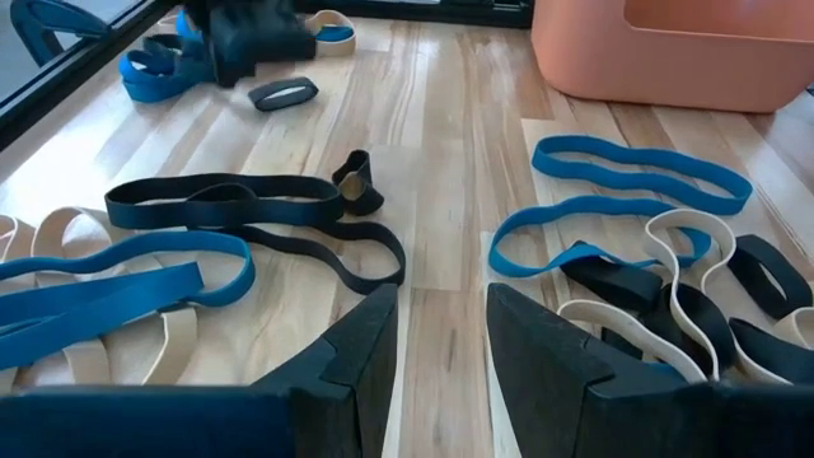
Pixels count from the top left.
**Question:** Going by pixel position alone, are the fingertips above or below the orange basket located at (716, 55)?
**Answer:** below

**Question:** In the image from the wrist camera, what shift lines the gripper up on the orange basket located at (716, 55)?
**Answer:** 24.8 centimeters right / 7.8 centimeters up

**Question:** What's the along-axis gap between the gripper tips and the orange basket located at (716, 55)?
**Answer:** 27.8 centimeters

